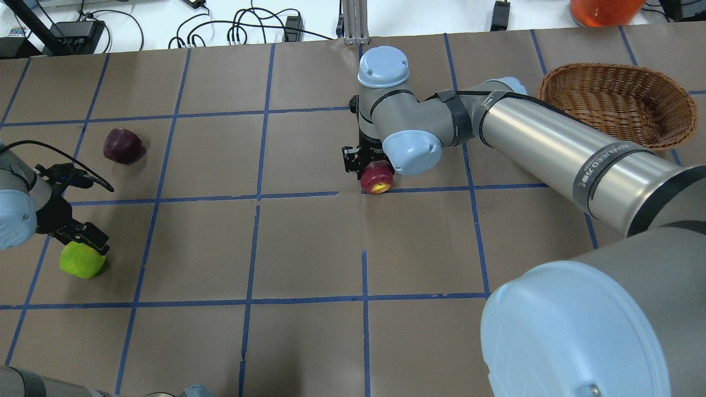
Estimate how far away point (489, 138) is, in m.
0.522
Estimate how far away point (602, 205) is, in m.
0.354
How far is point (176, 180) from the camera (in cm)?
92.5
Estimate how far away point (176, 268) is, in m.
0.832
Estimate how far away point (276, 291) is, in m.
0.800
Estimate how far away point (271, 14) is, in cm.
123.1
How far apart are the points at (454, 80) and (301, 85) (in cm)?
40.2
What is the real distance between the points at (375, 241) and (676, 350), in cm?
65.1
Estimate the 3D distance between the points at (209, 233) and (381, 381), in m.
0.481
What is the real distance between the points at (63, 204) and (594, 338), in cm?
82.6
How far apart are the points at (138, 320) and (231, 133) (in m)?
0.474
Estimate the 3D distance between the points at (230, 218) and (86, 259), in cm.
28.9
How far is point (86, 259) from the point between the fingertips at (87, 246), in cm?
4.0
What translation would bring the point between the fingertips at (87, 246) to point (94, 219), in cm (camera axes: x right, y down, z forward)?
-4.2, -5.1, 8.3
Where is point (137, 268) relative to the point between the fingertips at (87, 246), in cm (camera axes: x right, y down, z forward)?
8.8, 5.3, 2.8
